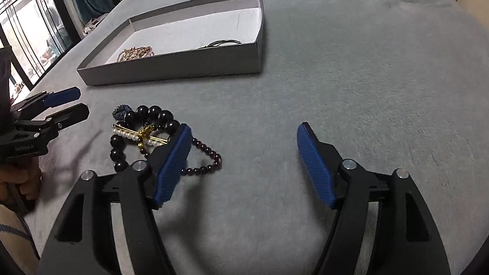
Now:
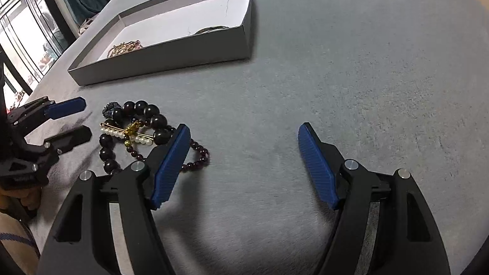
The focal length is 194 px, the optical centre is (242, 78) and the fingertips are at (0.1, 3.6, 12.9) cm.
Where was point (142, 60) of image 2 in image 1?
[154, 66]
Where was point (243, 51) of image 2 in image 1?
[254, 66]
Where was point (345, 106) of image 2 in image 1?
[347, 120]
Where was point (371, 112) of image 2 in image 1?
[371, 127]
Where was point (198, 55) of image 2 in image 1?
[211, 67]
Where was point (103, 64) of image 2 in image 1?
[114, 67]
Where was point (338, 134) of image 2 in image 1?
[340, 145]
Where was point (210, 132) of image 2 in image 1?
[221, 139]
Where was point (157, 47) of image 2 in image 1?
[170, 56]
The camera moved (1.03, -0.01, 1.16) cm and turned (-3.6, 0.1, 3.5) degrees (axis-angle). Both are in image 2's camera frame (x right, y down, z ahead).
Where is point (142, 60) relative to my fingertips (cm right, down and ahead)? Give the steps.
Same point in image 1: (154, 66)
Lens distortion: too large to triangulate
Depth by eye ~ 19.4 cm
Right of the camera ~ -11.0 cm
Down from the camera ~ -2.1 cm
Offset = (right, down, depth) - fingertips = (-11.0, -2.1, 19.4) - (0.1, 3.6, 12.9) = (-11.1, -5.7, 6.5) cm
Would closing now pinch that exact spot? no
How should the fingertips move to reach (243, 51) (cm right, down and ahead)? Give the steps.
Same point in image 1: (254, 66)
Lens distortion: small
With the camera's turn undone = (254, 66) rotated by (3.6, -0.1, -3.5) degrees = (253, 53)
Disparity in x = 253 - 243 = 10 px
Pixels from centre = 253 - 242 = 11 px
Depth = (focal length * move right - pixels from centre * move ahead) / disparity = (194 * 1.03 - 11 * 1.16) / 10 = (199.82 - 12.76) / 10 = 187.06 / 10 = 18.7 cm
Right of the camera = (x - centre x) * depth / focal length = (243 - 242) * 18.7 / 194 = 0.1 cm
Down from the camera = (y - centre y) * depth / focal length = (51 - 78) * 18.7 / 194 = -2.6 cm
Offset = (right, down, depth) - fingertips = (0.1, -2.6, 18.7) - (0.1, 3.6, 12.9) = (0.0, -6.2, 5.8) cm
Would closing now pinch that exact spot? no
